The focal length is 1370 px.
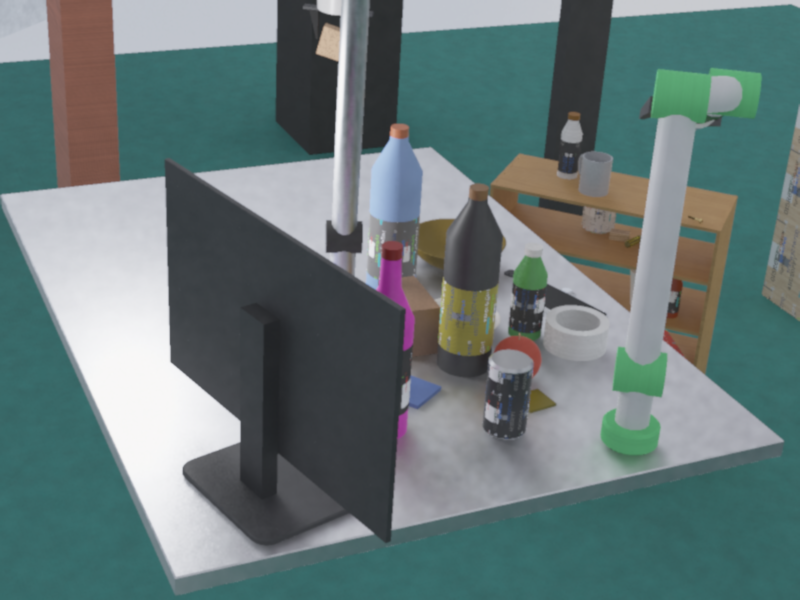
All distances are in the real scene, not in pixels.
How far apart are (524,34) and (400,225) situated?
5.059 meters

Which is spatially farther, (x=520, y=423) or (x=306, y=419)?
(x=520, y=423)

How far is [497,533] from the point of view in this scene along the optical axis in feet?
11.019

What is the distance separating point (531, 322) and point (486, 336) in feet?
0.494

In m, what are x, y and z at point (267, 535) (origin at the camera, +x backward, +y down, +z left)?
(-1.787, 0.307, 0.173)

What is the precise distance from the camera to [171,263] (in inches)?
76.87

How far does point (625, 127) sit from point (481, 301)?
4040 millimetres

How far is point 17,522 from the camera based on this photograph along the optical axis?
129.60 inches

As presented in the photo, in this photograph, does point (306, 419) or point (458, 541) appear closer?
point (306, 419)

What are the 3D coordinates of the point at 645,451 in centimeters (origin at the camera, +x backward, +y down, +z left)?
(-201.7, 22.3, -36.2)

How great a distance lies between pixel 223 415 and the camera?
2055mm

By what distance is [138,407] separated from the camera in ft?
6.765

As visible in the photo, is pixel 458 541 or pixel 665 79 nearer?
pixel 665 79

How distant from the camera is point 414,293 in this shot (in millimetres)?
2258

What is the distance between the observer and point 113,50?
14.513 ft

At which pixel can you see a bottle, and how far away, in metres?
(394, 204), 2.324 metres

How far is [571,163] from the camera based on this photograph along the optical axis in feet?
11.505

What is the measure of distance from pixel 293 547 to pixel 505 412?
0.403 m

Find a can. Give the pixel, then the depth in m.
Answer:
(507, 394), 1.997 m
